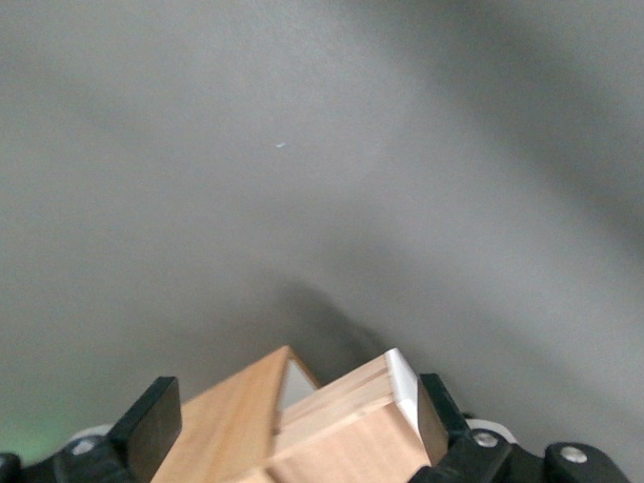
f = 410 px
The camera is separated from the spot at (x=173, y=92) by 45.4 cm.
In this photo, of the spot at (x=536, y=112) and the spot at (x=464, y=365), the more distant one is the spot at (x=464, y=365).
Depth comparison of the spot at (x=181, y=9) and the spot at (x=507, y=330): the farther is the spot at (x=507, y=330).
